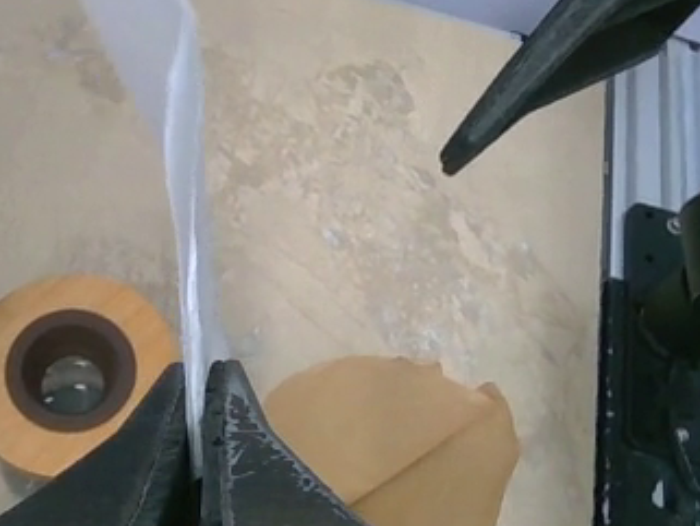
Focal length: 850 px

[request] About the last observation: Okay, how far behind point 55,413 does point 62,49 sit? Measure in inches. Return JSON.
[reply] {"answer_in": 10.5}
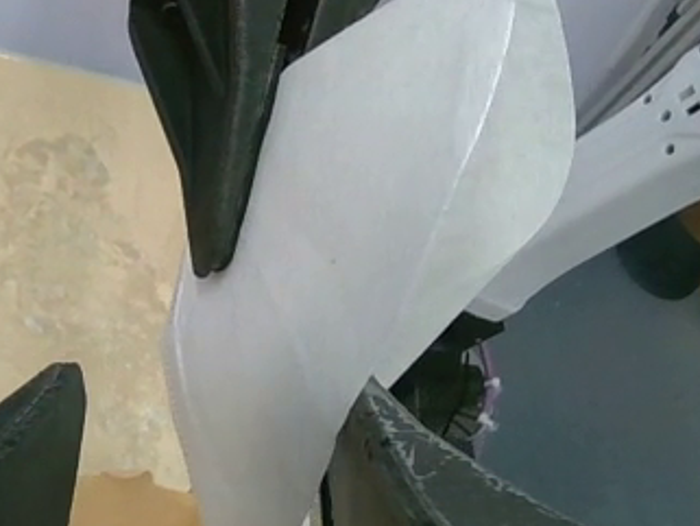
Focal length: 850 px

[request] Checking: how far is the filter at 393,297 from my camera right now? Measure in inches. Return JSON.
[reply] {"answer_in": 5.0}
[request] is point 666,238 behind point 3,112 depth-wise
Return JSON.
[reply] {"answer": true}
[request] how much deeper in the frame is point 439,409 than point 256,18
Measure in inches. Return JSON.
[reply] {"answer_in": 19.5}
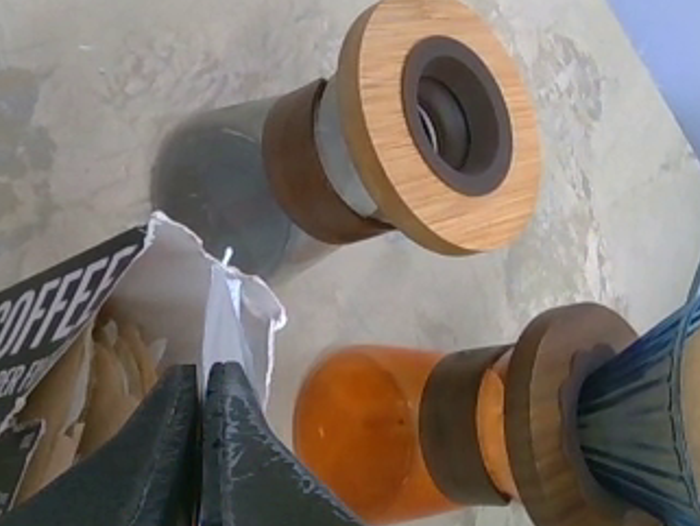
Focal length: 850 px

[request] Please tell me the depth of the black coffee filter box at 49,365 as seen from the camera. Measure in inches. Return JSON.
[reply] {"answer_in": 8.9}
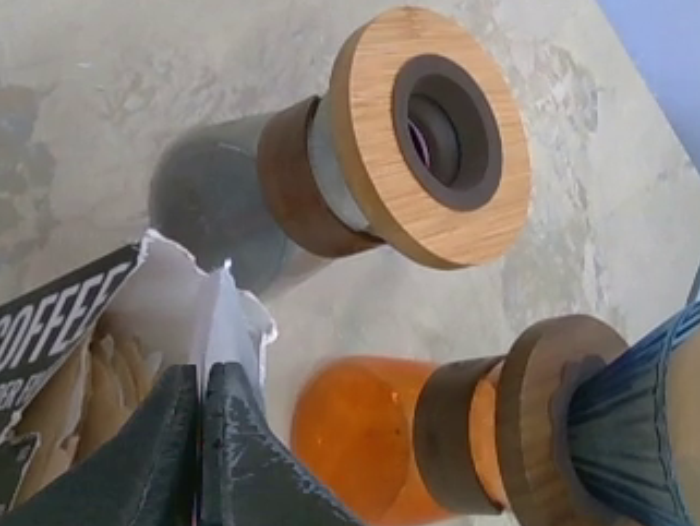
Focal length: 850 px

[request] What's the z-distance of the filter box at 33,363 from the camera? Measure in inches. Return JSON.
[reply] {"answer_in": 9.8}
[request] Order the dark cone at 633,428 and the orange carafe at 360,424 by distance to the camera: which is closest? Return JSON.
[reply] {"answer": "dark cone"}
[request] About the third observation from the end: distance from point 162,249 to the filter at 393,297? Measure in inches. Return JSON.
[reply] {"answer_in": 21.3}
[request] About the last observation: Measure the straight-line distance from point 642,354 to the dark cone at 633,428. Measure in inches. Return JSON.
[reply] {"answer_in": 1.1}
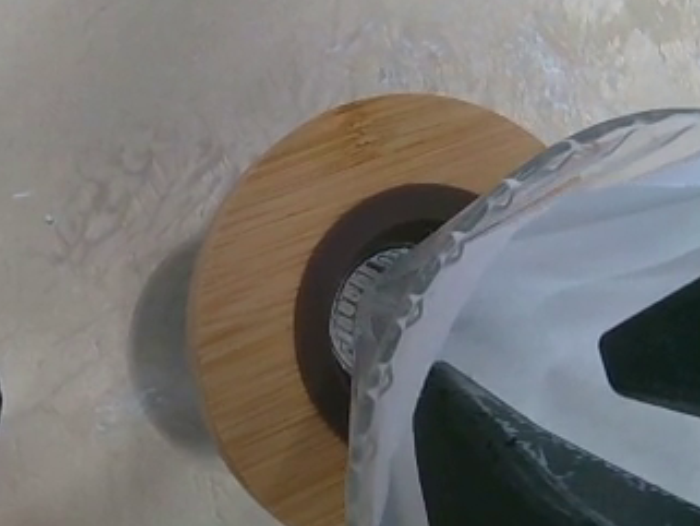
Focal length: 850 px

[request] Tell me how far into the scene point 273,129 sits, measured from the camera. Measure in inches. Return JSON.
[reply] {"answer_in": 12.7}
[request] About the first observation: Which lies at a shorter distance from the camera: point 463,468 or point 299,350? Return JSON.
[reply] {"answer": "point 463,468"}
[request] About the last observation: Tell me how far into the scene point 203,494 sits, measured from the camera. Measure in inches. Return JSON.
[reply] {"answer_in": 11.9}
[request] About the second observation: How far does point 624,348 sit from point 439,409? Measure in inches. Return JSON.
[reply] {"answer_in": 9.5}
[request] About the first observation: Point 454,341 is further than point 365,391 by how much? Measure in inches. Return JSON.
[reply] {"answer_in": 11.0}
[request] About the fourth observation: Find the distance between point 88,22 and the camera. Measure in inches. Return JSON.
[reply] {"answer_in": 15.3}
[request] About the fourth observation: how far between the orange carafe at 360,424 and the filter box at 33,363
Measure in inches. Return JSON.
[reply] {"answer_in": 7.3}
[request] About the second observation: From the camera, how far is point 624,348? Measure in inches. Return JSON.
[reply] {"answer_in": 32.1}
